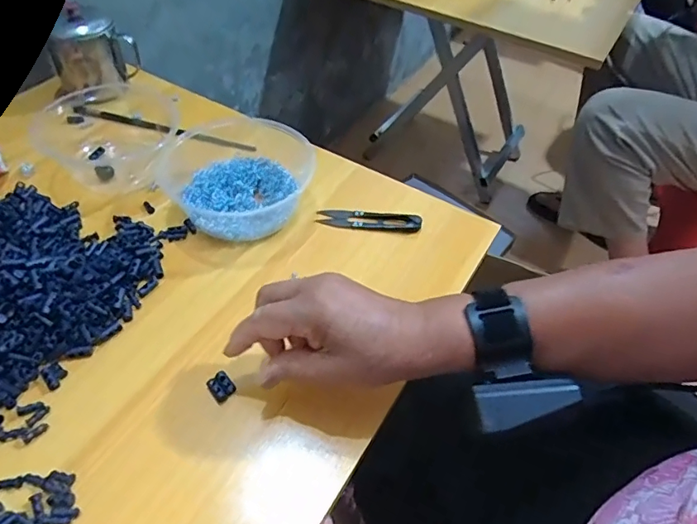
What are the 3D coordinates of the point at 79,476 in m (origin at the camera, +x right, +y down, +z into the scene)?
(-0.177, 0.141, 0.320)

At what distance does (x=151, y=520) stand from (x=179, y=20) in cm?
72.6

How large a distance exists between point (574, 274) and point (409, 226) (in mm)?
180

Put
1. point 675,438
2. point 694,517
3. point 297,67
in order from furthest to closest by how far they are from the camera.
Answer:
point 297,67
point 675,438
point 694,517

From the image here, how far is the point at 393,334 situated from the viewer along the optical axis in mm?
316

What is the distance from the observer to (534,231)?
133.4cm

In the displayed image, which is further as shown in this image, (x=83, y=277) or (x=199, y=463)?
(x=83, y=277)

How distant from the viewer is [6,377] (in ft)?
1.14

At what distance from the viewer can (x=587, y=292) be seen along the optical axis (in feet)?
1.05

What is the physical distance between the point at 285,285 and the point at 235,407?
0.10 meters

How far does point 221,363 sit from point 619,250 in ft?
2.67

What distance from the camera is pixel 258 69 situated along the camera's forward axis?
0.96m

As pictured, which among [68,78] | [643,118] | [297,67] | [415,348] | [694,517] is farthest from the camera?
[297,67]

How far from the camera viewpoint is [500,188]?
1.35m

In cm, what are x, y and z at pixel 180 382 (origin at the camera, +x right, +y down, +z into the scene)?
(-12.5, 9.0, 36.4)

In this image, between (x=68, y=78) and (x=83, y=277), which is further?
(x=68, y=78)

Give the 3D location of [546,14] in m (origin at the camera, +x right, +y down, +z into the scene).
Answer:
(0.344, -0.429, 0.862)

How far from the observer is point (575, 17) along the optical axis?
2.889 ft

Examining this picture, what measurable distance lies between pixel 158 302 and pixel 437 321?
0.24m

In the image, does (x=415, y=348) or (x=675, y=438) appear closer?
(x=415, y=348)

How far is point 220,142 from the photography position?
1.775 ft

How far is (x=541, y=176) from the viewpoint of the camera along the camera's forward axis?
138.3 centimetres

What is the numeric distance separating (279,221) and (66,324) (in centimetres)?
19.6
